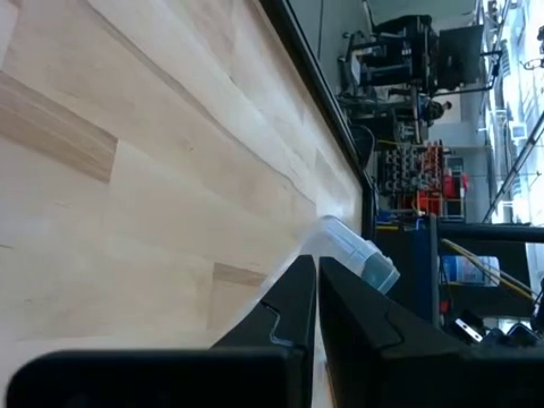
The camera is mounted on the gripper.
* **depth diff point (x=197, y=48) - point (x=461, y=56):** -219 centimetres
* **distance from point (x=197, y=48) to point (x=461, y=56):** 270 centimetres
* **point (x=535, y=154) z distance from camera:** 311 centimetres
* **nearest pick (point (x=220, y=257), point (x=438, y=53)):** Point (x=220, y=257)
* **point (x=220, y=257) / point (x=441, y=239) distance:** 109 centimetres
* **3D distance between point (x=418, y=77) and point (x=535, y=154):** 144 centimetres
